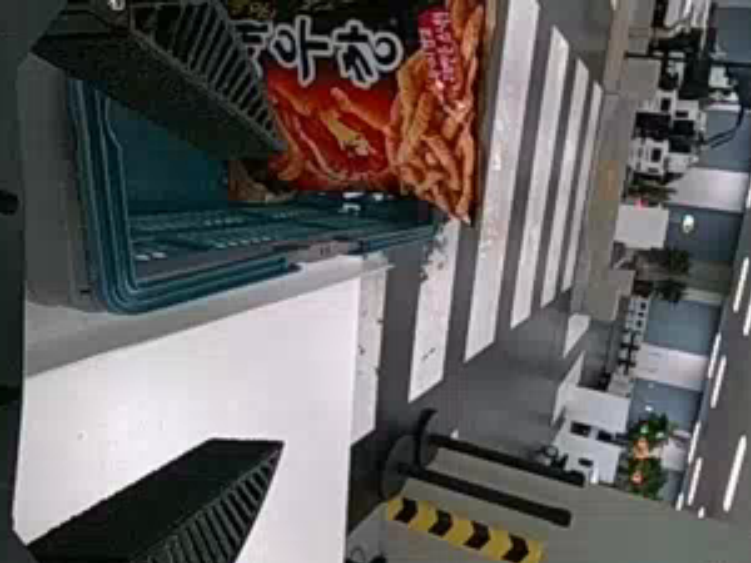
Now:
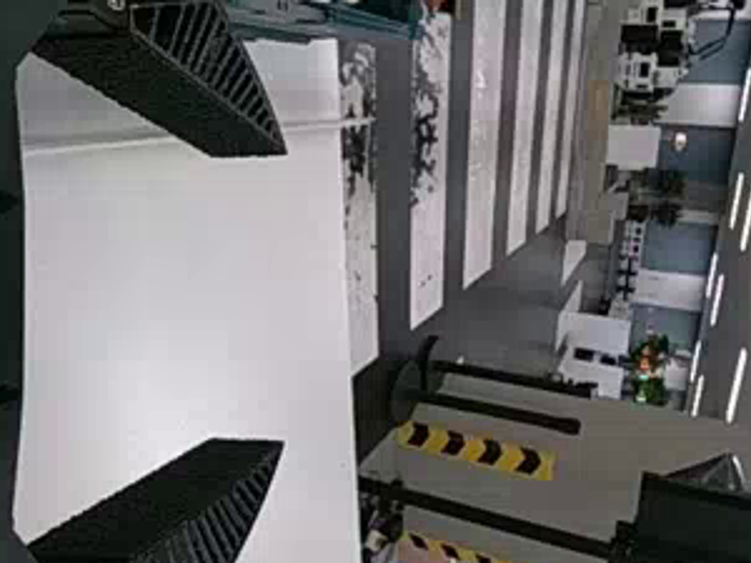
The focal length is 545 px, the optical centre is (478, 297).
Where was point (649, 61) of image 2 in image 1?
[661, 147]
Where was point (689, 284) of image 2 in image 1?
[691, 363]
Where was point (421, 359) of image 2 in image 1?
[416, 432]
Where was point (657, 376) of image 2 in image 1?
[654, 456]
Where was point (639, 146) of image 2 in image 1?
[648, 226]
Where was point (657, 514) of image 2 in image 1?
out of view
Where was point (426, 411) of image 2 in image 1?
[417, 487]
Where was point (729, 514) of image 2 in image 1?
out of view
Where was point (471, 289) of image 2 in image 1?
[472, 362]
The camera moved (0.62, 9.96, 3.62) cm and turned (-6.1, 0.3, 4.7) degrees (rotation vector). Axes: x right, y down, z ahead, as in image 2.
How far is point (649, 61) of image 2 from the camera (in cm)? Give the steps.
Match in image 1: (661, 147)
Lens distortion: small
With the camera's turn undone = (661, 147) rotated by (6.1, -0.3, -4.7) degrees = (649, 68)
Disparity in y = 68 - 61 = 7 px, too small to triangulate
Depth by eye ~ 814.4 cm
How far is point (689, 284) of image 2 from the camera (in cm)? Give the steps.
Match in image 1: (691, 363)
Lens distortion: small
With the camera's turn undone = (691, 363) rotated by (6.1, -0.3, -4.7) degrees = (689, 287)
Disparity in y = 287 - 284 = 3 px, too small to triangulate
Depth by eye ~ 1470.8 cm
